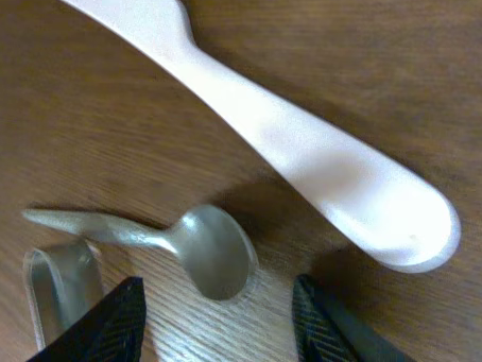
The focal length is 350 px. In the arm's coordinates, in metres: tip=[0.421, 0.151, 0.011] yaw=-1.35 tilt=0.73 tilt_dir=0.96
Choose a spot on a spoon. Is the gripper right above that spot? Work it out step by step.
Spoon: pixel (207, 241)
Where the gripper would land: (247, 279)
Error right in the picture ≈ -0.015 m
Error up in the picture ≈ 0.011 m
Picture right, in the arm's axes = (cos(yaw), sin(yaw)) = (cos(-1.35), sin(-1.35)) = (0.219, -0.976)
Picture up, in the arm's axes = (-sin(yaw), cos(yaw)) = (0.976, 0.219)
Move = error right × picture right + error up × picture up = -0.015 × (0.219, -0.976) + 0.011 × (0.976, 0.219) = (0.007, 0.017) m
Goal = tip + move = (0.421, 0.151) + (0.007, 0.017) = (0.428, 0.168) m
Length of the move = √(0.007² + 0.017²) = 0.018 m
Lined up (within 0.02 m)? 0.018 < 0.02, so yes
